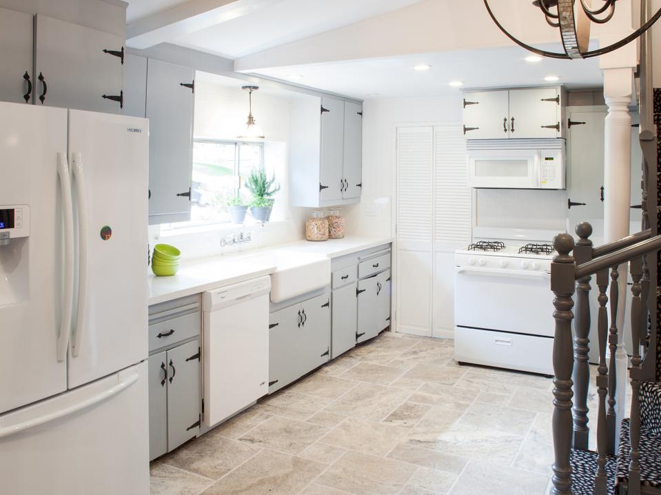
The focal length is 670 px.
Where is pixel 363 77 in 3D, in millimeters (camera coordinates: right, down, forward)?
(241, -1261, 5070)

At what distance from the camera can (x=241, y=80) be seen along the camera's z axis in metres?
4.65

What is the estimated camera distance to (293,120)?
579 cm

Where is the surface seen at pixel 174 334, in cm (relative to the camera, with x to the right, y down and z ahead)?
(-82, 46, 346)

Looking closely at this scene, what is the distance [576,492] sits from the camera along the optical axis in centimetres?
264

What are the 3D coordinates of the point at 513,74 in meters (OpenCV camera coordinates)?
(1.29, -1.21, 4.87)

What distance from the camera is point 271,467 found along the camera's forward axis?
3452mm

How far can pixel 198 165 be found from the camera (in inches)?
191

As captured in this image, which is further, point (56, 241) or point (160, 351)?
point (160, 351)

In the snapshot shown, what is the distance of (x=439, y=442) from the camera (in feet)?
12.6

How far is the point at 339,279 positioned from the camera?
537 centimetres

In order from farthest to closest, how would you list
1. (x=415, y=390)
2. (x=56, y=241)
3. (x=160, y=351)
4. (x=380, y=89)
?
(x=380, y=89)
(x=415, y=390)
(x=160, y=351)
(x=56, y=241)

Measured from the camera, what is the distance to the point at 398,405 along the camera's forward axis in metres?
4.43

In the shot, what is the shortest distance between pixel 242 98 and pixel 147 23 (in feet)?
5.70

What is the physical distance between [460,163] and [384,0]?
240 cm

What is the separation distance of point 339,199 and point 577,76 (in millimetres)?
2179

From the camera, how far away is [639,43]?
3.66m

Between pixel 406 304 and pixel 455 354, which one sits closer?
pixel 455 354

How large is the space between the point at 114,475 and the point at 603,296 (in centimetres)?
205

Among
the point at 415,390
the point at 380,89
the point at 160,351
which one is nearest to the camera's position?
the point at 160,351

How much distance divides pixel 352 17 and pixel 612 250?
7.24 feet

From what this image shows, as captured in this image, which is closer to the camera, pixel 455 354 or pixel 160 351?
pixel 160 351

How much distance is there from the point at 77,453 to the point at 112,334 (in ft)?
1.58
